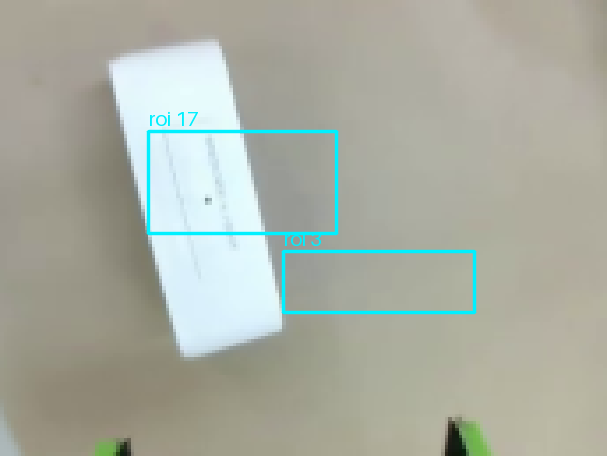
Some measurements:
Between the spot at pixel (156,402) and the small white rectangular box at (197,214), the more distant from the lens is the spot at pixel (156,402).
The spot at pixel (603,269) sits 36.1 centimeters from the camera.
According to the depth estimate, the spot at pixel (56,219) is 28.4 centimeters from the camera.
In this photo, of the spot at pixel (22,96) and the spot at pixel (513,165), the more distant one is the spot at pixel (513,165).
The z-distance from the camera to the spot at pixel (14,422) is 28.9 centimeters.
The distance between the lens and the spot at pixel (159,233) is 22.5 centimeters.
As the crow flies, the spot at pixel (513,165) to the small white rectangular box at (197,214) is 20.9 centimeters.
